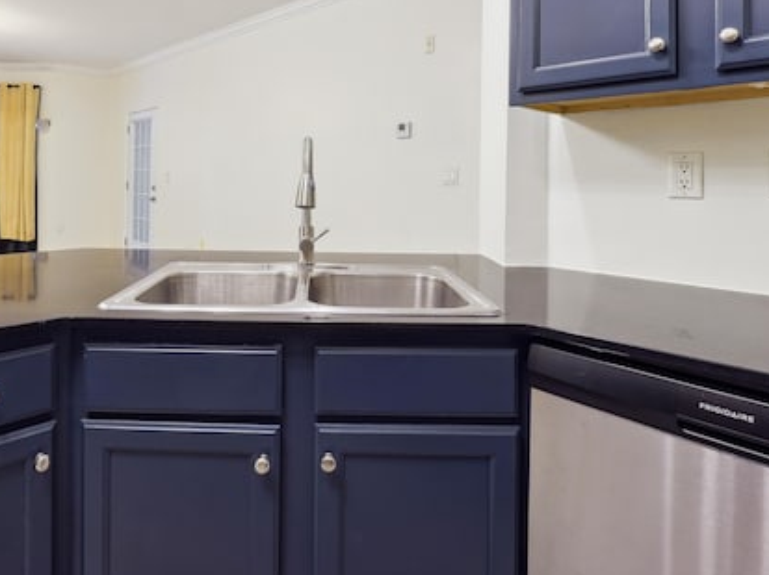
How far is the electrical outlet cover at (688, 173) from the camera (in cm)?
147.0
